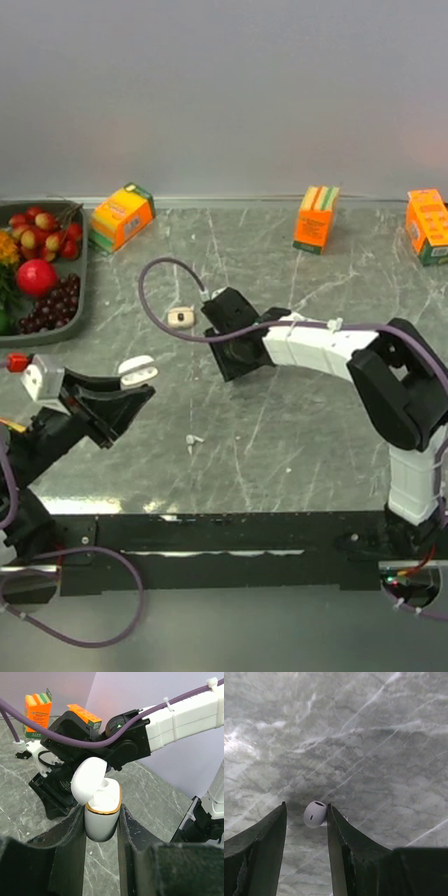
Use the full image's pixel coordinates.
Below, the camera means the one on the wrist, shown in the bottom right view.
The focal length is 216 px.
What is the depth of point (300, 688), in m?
0.125
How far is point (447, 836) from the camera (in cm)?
16.5
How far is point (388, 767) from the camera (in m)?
0.143
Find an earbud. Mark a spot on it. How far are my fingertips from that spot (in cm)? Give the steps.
Where the fingertips would meet: at (305, 811), depth ≈ 14.9 cm
Earbud: at (315, 814), depth ≈ 14.8 cm
Ahead = object depth − fingertip depth = 14.8 − 14.9 = -0.1 cm
Right of the fingertips ≈ 0.7 cm
Down from the fingertips ≈ 0.2 cm
Total distance = √(ahead² + right² + down²) = √((-0.1)² + 0.7² + 0.2²) = 0.7 cm
